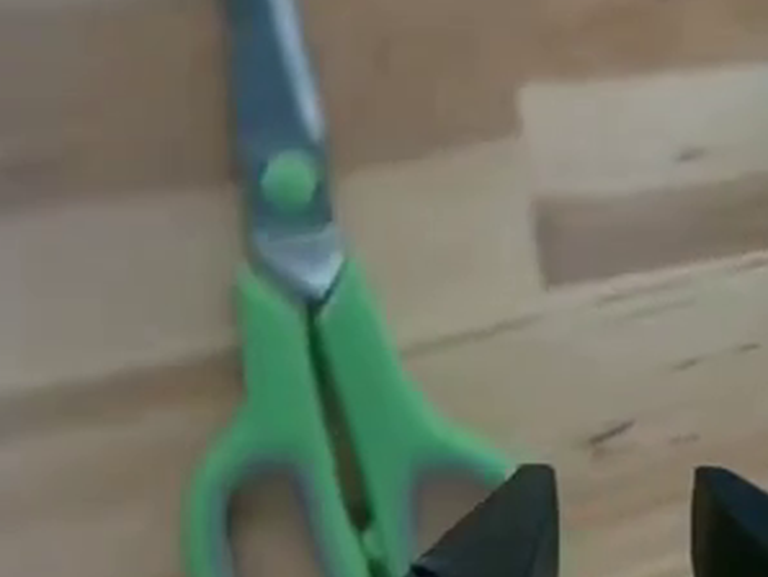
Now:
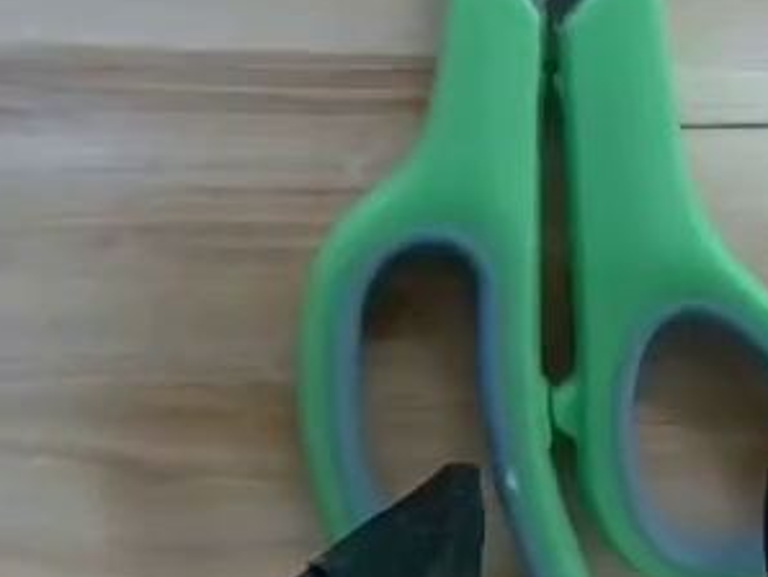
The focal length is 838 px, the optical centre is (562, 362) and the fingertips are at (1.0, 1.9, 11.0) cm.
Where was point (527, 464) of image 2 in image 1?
out of view
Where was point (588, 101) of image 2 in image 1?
[341, 360]
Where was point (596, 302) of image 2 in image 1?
[372, 475]
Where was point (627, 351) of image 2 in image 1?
[402, 499]
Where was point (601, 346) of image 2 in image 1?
[385, 500]
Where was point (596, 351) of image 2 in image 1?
[383, 504]
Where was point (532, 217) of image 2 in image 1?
[320, 435]
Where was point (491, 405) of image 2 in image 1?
[324, 553]
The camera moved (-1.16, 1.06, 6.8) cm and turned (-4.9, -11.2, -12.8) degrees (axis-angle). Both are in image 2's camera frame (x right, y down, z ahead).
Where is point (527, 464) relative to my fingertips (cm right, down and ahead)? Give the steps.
In image 1: out of view, so can't triangulate
Estimated depth ~ 11.3 cm
Right of the camera = (x - centre x) * depth / focal length = (527 - 562) * 11.3 / 838 = -0.5 cm
Down from the camera = (y - centre y) * depth / focal length = (464 - 362) * 11.3 / 838 = 1.4 cm
Offset = (right, down, depth) - fingertips = (-0.5, 1.4, 11.3) - (1.0, 1.9, 11.0) = (-1.5, -0.5, 0.3) cm
Would closing now pinch that exact spot? yes
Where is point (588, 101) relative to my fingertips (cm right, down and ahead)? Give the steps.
In image 1: (341, 360)
Lens distortion: small
Without the rotation = (341, 360) rotated by (4.9, 11.2, 12.8) degrees = (521, 260)
Shift in y = 260 - 101 = 159 px
Pixels from centre = 260 - 362 = -102 px
Depth = (focal length * move down - pixels from centre * move ahead) / shift = (838 * 1.06 - (-102) * 6.8) / 159 = (888.28 - (-693.6)) / 159 = 1581.88 / 159 = 9.9 cm
Right of the camera = (x - centre x) * depth / focal length = (588 - 562) * 9.9 / 838 = 0.3 cm
Down from the camera = (y - centre y) * depth / focal length = (101 - 362) * 9.9 / 838 = -3.1 cm
Offset = (right, down, depth) - fingertips = (0.3, -3.1, 9.9) - (1.0, 1.9, 11.0) = (-0.7, -5.0, -1.1) cm
Would closing now pinch that exact spot? no
